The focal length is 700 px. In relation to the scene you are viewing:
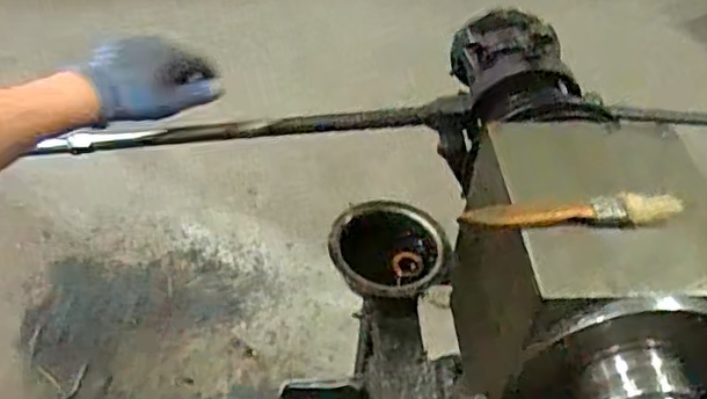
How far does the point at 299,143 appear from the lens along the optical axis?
1715mm

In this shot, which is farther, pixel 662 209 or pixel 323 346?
pixel 323 346

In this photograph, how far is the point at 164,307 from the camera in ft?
5.41

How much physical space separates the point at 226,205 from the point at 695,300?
151.6 centimetres

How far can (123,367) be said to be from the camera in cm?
153.4

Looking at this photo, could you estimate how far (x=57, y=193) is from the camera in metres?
1.76

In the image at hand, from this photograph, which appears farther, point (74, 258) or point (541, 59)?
point (74, 258)

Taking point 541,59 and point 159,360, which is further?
point 159,360

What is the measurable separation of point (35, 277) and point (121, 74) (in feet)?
4.11

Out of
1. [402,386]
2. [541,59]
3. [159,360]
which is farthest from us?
[159,360]

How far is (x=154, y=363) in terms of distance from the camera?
1539 mm

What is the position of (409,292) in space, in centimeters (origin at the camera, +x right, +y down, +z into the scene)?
(6.1, 10.1, 75.0)

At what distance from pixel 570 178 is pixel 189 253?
1.33 m

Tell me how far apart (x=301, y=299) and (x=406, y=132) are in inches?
19.02

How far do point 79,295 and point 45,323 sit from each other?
101 millimetres

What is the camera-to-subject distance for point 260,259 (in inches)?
68.89

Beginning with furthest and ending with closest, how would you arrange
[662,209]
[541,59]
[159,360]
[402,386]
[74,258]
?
[74,258], [159,360], [402,386], [541,59], [662,209]

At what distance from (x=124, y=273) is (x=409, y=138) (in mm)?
777

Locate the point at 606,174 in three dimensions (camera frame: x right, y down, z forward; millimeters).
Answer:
(206, -20, 566)

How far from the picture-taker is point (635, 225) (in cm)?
47.8

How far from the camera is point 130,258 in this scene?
5.679ft

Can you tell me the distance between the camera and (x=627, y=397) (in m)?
0.44

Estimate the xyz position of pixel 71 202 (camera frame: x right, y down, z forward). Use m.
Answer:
(-0.721, 0.007, 1.776)
